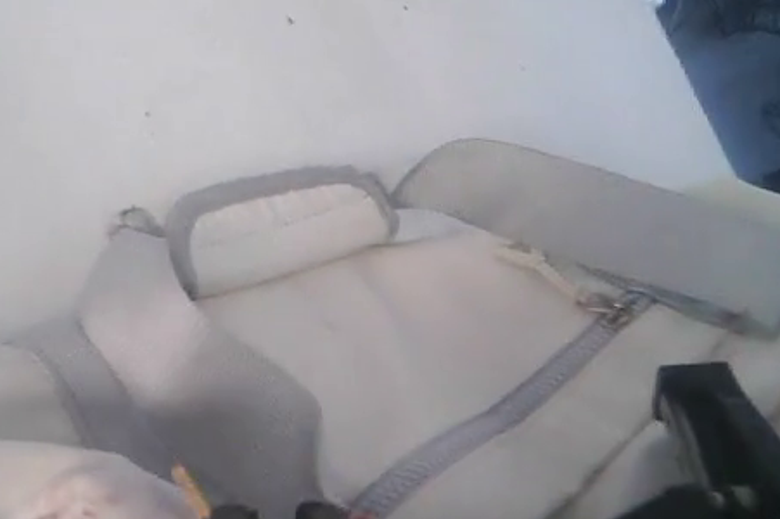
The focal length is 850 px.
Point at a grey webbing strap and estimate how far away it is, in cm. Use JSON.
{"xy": [720, 267], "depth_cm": 29.9}
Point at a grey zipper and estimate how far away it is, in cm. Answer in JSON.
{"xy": [453, 443], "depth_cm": 27.4}
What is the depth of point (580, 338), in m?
0.317
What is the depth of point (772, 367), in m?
0.281
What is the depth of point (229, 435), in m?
0.239
